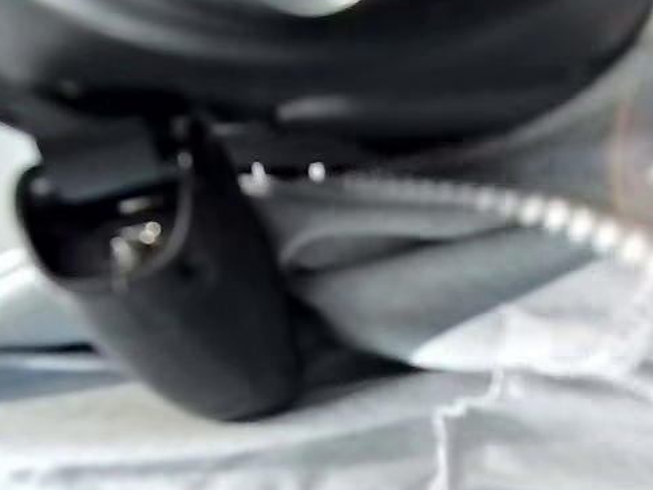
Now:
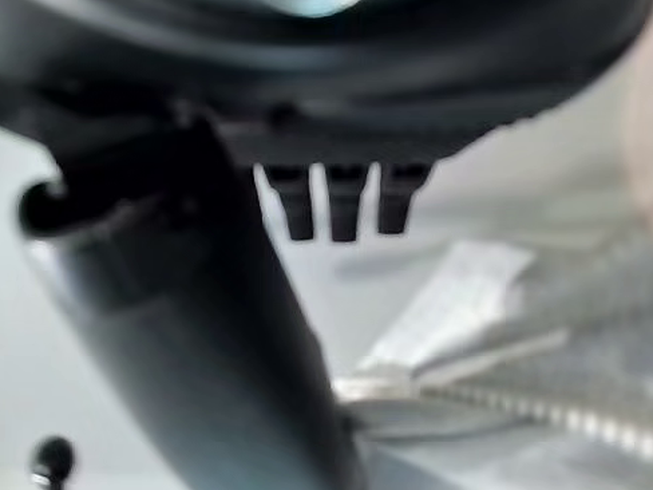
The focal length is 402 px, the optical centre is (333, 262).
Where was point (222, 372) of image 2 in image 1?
on the gripper
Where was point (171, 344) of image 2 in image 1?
on the gripper
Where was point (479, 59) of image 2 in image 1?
on the gripper
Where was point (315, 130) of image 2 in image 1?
on the gripper
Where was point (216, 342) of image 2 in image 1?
on the gripper
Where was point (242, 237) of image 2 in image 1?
on the gripper
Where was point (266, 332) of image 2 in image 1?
on the gripper
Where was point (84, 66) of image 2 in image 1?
on the gripper
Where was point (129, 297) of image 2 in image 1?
on the gripper
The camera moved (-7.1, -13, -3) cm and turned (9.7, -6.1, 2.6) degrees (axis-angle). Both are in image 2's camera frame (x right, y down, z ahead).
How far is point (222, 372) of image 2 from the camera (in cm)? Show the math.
Match in image 1: it moves with the camera, so can't triangulate
Depth ≈ 7.5 cm
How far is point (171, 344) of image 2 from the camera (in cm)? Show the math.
Match in image 1: it moves with the camera, so can't triangulate
Depth ≈ 6.7 cm
